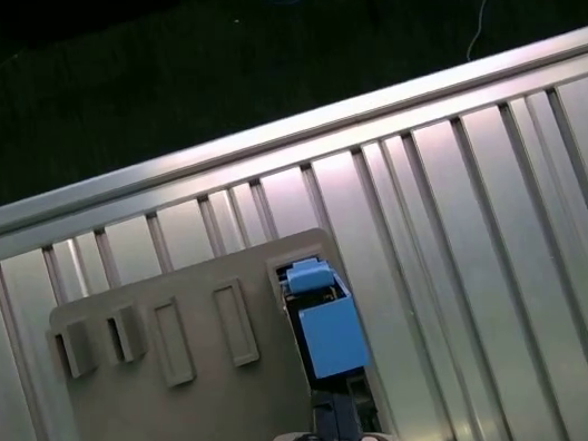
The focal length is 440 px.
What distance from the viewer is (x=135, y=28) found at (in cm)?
113.8

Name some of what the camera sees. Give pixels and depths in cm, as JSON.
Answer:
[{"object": "rail", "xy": [332, 335], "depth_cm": 16.3}, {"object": "floor", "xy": [116, 62], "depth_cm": 112.9}]

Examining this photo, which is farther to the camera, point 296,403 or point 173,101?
point 173,101

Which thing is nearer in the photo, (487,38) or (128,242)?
(128,242)

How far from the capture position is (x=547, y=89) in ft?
1.095

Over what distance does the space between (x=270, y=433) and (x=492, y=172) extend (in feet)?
0.824

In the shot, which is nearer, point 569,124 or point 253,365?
point 253,365

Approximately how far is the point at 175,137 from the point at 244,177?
0.843 m

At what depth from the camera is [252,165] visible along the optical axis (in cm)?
32.7

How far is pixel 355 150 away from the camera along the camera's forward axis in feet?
1.090

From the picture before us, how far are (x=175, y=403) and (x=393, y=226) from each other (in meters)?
0.200

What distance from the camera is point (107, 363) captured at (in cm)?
30.9

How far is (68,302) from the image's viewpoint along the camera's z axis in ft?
1.043

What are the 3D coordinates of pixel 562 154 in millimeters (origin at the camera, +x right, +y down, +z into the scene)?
(206, -51, 329)

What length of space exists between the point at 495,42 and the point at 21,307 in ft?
3.998

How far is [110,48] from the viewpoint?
3.714 feet

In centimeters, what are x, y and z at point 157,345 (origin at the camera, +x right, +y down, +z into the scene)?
(-9.3, 8.5, 30.0)

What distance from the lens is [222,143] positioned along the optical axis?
32.7cm
